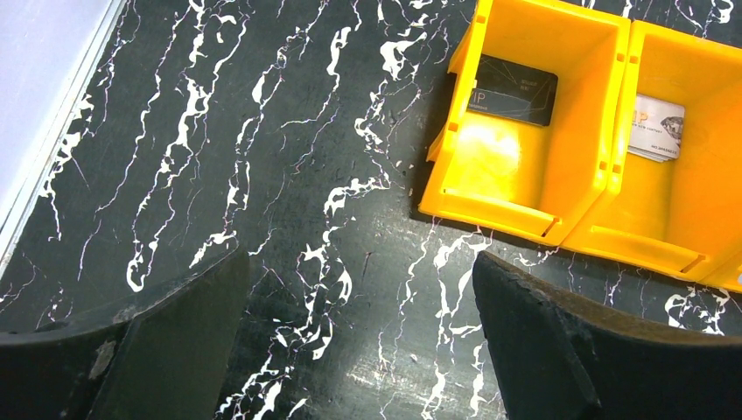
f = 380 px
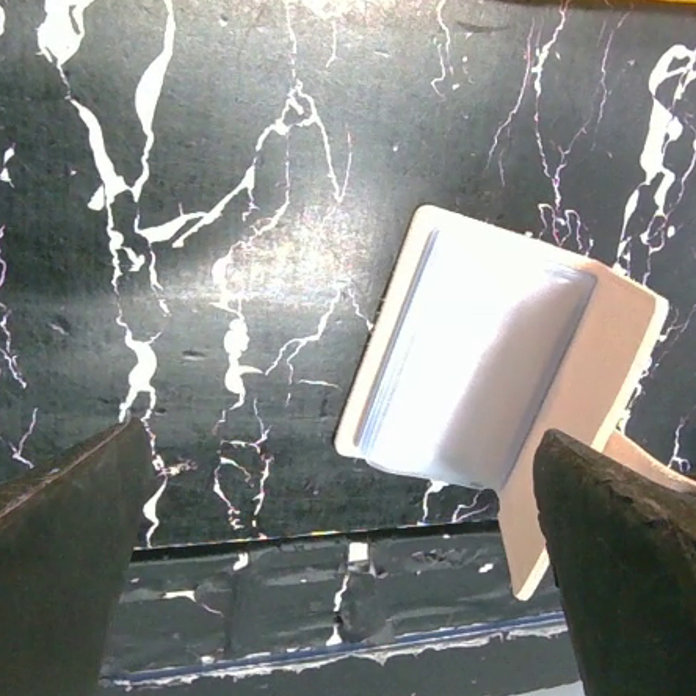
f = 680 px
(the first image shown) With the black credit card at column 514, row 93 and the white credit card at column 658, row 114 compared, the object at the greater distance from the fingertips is the white credit card.
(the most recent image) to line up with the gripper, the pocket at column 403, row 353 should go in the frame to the left.
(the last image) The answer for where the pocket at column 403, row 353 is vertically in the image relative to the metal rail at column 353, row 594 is up.
